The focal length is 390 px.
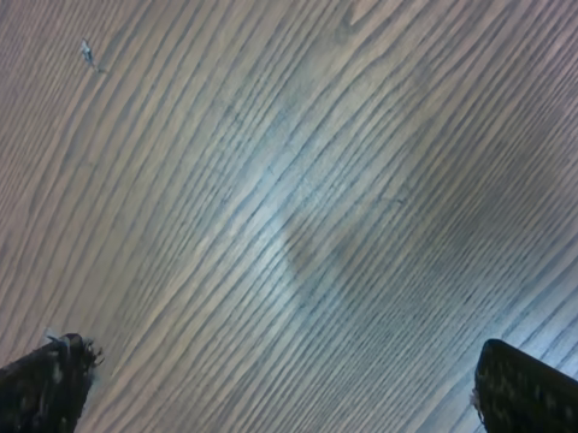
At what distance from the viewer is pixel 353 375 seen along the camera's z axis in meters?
0.23

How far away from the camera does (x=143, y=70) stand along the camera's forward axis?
0.24 meters

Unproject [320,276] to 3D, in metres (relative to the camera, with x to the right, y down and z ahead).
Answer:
(0.019, 0.035, 0.230)

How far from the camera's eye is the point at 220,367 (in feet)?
0.81

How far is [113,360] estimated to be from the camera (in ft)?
0.86

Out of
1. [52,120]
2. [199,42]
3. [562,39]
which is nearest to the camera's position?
[562,39]

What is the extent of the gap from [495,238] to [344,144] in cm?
9.6

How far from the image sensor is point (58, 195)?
0.26 meters

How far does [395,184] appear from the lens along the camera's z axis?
0.22 metres

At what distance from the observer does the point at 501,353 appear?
0.09 metres

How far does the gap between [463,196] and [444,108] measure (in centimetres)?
4.8

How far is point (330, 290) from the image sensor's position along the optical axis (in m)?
0.23

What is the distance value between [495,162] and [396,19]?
93 millimetres

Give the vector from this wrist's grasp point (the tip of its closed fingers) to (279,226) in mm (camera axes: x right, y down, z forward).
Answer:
(-5, -28, 137)

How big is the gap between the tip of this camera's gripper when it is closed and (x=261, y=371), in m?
0.16

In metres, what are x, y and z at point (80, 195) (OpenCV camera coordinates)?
(-0.139, -0.014, 0.259)

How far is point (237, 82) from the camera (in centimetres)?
23.0

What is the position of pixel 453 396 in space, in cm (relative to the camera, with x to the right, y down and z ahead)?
(9.3, 10.2, 22.0)

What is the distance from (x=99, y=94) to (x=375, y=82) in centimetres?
17.3

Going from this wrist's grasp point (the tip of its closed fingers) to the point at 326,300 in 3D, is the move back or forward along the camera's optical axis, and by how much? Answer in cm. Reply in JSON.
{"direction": "forward", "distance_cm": 13.5}

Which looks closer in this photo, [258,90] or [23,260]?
[258,90]

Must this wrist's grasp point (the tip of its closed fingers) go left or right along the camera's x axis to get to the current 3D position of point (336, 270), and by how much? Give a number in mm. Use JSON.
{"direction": "right", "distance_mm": 28}

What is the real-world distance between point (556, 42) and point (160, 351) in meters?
0.29

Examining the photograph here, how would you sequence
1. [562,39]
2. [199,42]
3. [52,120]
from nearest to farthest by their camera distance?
[562,39], [199,42], [52,120]

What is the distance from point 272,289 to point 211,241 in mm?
48

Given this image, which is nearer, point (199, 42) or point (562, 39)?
point (562, 39)
